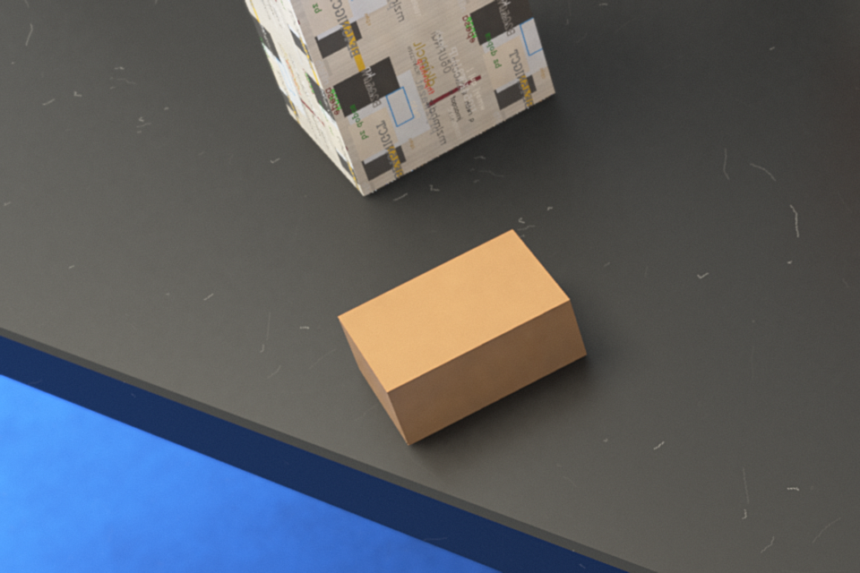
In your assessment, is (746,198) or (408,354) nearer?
(408,354)

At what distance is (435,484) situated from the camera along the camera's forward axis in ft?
2.046

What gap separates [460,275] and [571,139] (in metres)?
0.098

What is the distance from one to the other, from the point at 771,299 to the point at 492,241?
0.089m

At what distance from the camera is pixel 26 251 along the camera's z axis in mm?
770

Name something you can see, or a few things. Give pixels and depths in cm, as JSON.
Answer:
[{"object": "block", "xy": [462, 336], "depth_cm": 63.4}]

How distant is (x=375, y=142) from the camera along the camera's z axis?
72.8 centimetres

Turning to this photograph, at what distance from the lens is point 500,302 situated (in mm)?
641

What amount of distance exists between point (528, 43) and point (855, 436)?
21.0 centimetres

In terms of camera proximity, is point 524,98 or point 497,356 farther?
point 524,98

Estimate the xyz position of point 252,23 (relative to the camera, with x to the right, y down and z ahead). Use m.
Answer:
(-0.072, -0.106, 0.844)

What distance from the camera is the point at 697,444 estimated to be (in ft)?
1.992

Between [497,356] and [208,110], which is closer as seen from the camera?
[497,356]

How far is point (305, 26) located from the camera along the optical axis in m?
0.691

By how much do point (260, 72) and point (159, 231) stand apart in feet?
0.304

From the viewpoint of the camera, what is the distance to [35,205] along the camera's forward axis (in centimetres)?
79.0

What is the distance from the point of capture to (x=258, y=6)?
73.8 centimetres

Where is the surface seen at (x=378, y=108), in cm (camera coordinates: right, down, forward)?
(-1.8, -6.1, 72.1)
